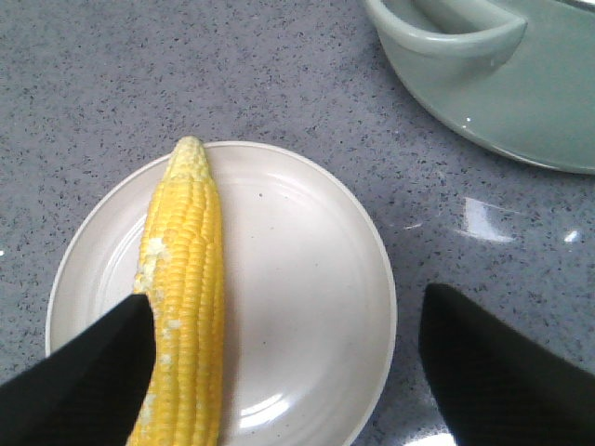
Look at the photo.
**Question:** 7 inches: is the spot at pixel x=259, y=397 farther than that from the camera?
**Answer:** Yes

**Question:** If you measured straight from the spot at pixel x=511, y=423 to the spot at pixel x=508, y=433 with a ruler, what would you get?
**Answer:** Around 0.2 centimetres, point to point.

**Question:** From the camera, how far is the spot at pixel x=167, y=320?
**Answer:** 22.8 centimetres or so.

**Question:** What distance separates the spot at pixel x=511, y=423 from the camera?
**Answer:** Depth: 7.3 centimetres.

